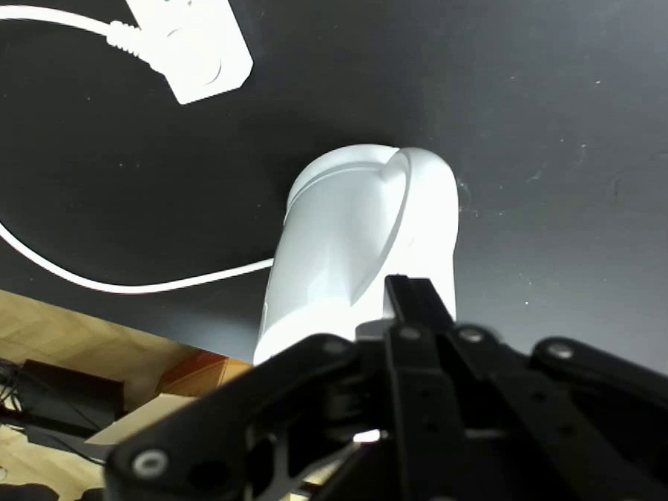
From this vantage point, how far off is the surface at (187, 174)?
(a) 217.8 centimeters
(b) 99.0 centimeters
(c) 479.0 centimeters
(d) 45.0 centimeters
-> (d) 45.0 centimeters
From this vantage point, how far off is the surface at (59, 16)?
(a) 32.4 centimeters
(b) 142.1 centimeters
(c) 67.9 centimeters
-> (a) 32.4 centimeters
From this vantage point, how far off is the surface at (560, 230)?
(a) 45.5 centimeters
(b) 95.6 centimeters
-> (a) 45.5 centimeters
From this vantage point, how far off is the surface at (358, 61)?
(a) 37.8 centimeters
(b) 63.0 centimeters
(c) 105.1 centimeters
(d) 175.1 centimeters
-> (a) 37.8 centimeters
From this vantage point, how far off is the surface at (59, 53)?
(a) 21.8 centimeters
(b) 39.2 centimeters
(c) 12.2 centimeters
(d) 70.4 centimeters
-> (b) 39.2 centimeters
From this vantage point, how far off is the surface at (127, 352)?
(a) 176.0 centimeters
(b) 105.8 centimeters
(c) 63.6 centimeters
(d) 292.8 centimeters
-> (a) 176.0 centimeters
